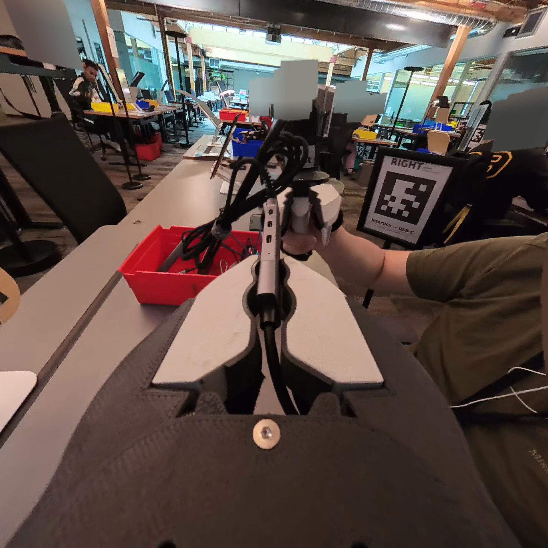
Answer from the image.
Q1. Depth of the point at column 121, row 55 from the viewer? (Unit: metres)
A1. 4.897m

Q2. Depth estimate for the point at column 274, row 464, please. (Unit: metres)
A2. 0.045m

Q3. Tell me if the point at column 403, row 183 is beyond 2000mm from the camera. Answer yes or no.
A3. no

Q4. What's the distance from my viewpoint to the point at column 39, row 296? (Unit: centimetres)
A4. 51.5cm

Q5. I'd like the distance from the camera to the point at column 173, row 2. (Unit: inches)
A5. 168.6in

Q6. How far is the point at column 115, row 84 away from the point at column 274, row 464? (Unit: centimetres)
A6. 546.4cm

